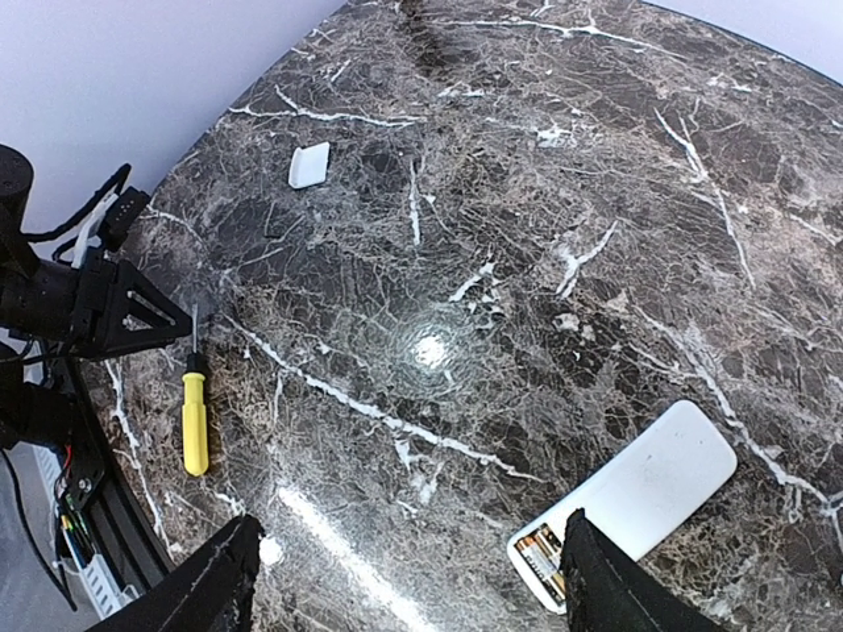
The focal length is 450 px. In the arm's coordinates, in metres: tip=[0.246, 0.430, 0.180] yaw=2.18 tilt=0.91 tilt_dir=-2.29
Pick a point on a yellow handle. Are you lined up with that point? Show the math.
Yellow handle: at (194, 424)
Spot straight below the gripper: (498, 521)
Gap right in the image ~ -0.224 m
Gap up in the image ~ 0.066 m
Image right, in the arm's axes = (cos(yaw), sin(yaw)) = (cos(2.18), sin(2.18)) = (-0.572, 0.820)
Image up, in the arm's axes = (-sin(yaw), cos(yaw)) = (-0.820, -0.572)
Move = gap right * image right + gap up * image up = -0.224 * (-0.572, 0.820) + 0.066 * (-0.820, -0.572) = (0.074, -0.221) m
New position = tip + move = (0.246, 0.430) + (0.074, -0.221) = (0.320, 0.209) m
Distance to move = sqrt(0.074**2 + (-0.221)**2) = 0.233 m
Lined up (within 0.02 m)? 0.233 >= 0.02, so no
